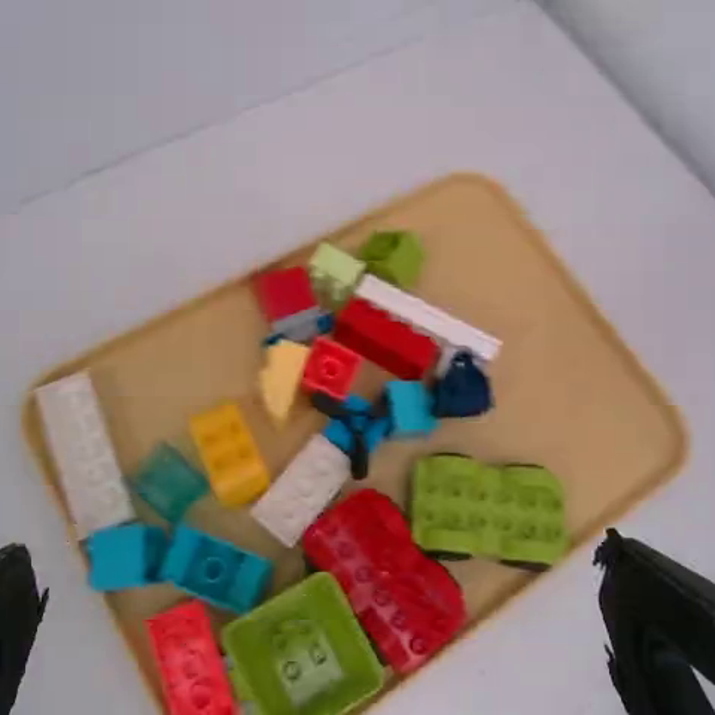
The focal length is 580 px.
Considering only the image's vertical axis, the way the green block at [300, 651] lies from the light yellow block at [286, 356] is down.
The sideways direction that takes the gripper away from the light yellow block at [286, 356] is right.
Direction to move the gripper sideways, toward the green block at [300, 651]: left.
